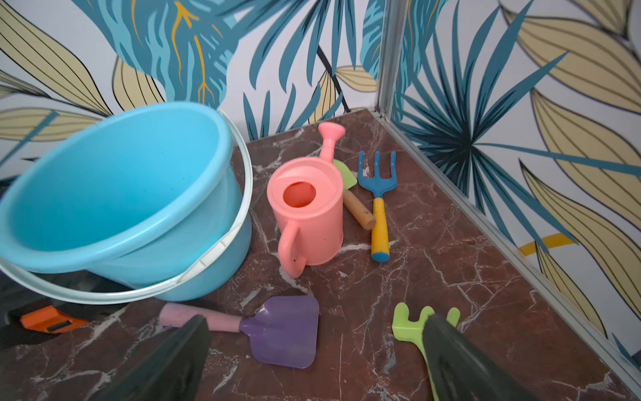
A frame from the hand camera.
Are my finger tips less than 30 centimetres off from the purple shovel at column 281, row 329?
Yes.

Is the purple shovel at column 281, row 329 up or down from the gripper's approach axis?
Down.

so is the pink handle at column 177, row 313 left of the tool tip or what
Yes.

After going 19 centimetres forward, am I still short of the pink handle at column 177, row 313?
No.

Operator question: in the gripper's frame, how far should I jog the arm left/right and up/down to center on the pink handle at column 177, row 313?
17.7 centimetres left, then 16.3 centimetres down.

